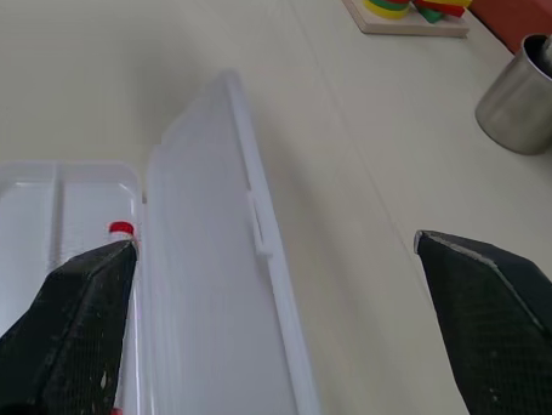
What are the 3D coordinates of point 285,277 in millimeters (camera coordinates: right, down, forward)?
(3, 24, 164)

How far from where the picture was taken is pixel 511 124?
41.9cm

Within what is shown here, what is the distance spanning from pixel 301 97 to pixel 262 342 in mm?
262

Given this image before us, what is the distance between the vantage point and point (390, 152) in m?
0.379

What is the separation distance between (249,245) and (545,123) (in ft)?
1.099

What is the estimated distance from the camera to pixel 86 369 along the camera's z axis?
0.228 ft

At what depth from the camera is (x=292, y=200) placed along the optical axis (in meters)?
0.319

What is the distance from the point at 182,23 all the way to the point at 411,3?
0.263 m

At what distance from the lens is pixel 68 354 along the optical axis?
6.3cm

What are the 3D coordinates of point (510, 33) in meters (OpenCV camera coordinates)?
(0.257, -0.192, 0.543)

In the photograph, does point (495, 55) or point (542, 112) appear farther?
point (495, 55)

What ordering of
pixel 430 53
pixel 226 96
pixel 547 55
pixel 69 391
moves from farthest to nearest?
pixel 430 53 → pixel 547 55 → pixel 226 96 → pixel 69 391

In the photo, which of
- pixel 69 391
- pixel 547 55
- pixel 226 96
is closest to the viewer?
pixel 69 391

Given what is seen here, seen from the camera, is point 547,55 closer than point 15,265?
No

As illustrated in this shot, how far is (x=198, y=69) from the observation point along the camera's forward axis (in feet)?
1.209

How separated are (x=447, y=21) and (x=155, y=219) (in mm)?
411

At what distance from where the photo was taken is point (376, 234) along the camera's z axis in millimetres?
324

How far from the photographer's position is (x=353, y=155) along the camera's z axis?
1.193 ft

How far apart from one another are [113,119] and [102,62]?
61 mm

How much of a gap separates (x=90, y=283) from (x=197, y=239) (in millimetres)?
151

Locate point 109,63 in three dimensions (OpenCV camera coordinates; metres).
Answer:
(-0.123, -0.107, 0.344)

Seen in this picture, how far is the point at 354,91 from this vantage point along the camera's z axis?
412mm

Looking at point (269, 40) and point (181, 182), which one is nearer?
point (181, 182)
